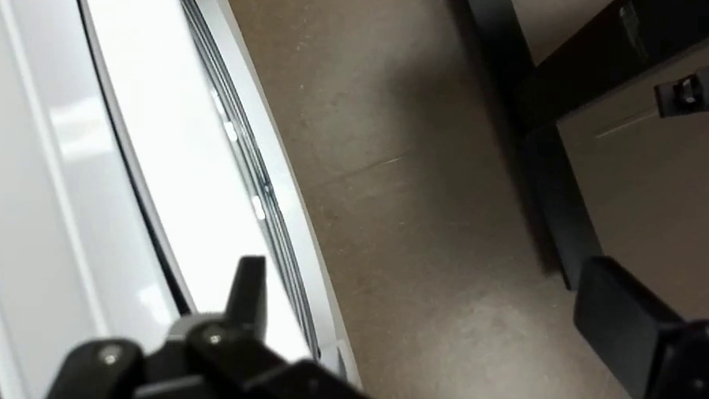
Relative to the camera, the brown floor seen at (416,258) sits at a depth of 39.7 inches.
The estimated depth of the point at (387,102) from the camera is 40.3 inches.
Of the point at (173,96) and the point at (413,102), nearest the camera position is the point at (173,96).
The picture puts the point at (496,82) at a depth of 38.4 inches.
